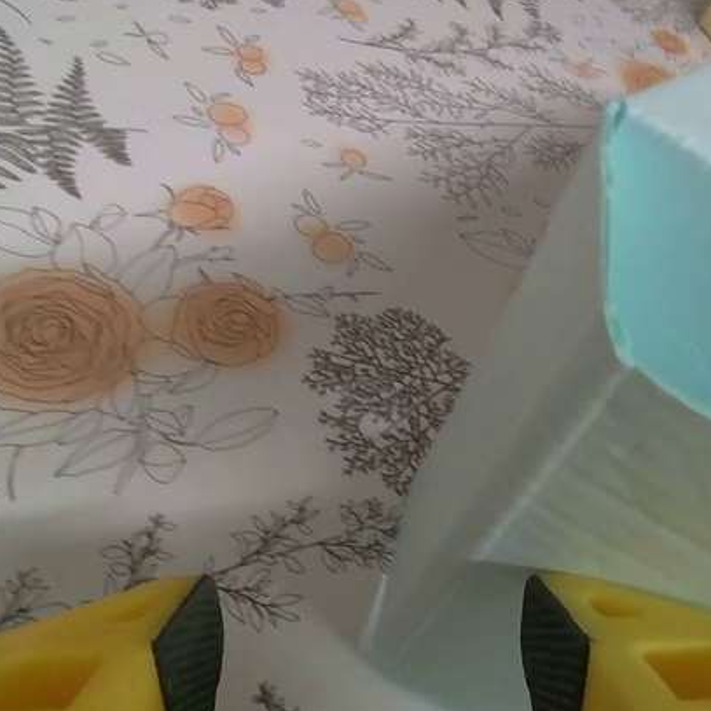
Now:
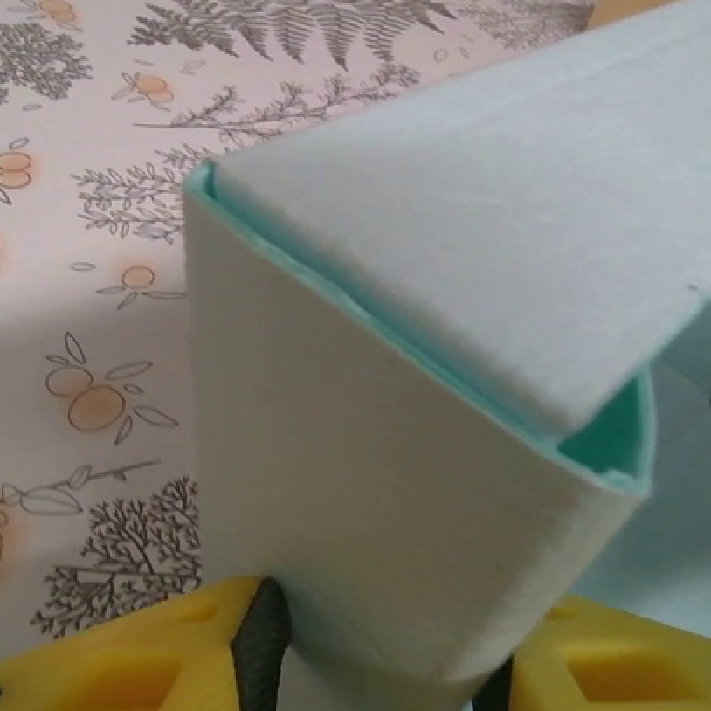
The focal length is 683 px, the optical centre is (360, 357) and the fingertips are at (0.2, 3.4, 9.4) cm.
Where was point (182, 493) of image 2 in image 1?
[397, 317]
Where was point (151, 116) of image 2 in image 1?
[350, 33]
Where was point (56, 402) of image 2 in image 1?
[303, 238]
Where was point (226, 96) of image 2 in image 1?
[408, 27]
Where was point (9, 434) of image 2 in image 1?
[272, 254]
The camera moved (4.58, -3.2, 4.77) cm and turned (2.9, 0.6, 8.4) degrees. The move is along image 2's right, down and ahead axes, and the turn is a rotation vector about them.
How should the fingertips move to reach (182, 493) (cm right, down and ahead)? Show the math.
In image 1: (397, 317)
Lens distortion: small
Corrected for the turn = (397, 317) rotated by (-2.9, -0.6, -8.4) degrees = (386, 347)
Disparity in x = 386 - 182 = 204 px
Pixels from centre = 386 - 360 = 26 px
Depth = (focal length · move right - pixels from centre · move ahead) / disparity = (683 · 4.58 - 26 · 4.77) / 204 = (3128.14 - 124.02) / 204 = 3004.12 / 204 = 14.7 cm
Right of the camera = (x - centre x) · depth / focal length = (182 - 360) · 14.7 / 683 = -3.8 cm
Down from the camera = (y - centre y) · depth / focal length = (493 - 357) · 14.7 / 683 = 2.9 cm
From the fingertips = (right, down, depth) - fingertips = (-3.8, 2.9, 14.7) - (0.2, 3.4, 9.4) = (-4.0, -0.5, 5.3) cm
Between the fingers? no
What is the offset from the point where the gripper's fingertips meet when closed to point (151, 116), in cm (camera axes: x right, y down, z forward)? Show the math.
In image 1: (350, 33)
Lens distortion: small
Corrected for the turn = (350, 33) rotated by (-2.9, -0.6, -8.4) degrees = (299, 79)
Disparity in x = 299 - 151 = 148 px
Pixels from centre = 299 - 360 = -61 px
Depth = (focal length · move right - pixels from centre · move ahead) / disparity = (683 · 4.58 - (-61) · 4.77) / 148 = (3128.14 - (-290.97)) / 148 = 3419.11 / 148 = 23.1 cm
Right of the camera = (x - centre x) · depth / focal length = (151 - 360) · 23.1 / 683 = -7.1 cm
Down from the camera = (y - centre y) · depth / focal length = (116 - 357) · 23.1 / 683 = -8.2 cm
From the fingertips = (right, down, depth) - fingertips = (-7.1, -8.2, 23.1) - (0.2, 3.4, 9.4) = (-7.3, -11.6, 13.7) cm
Between the fingers? no
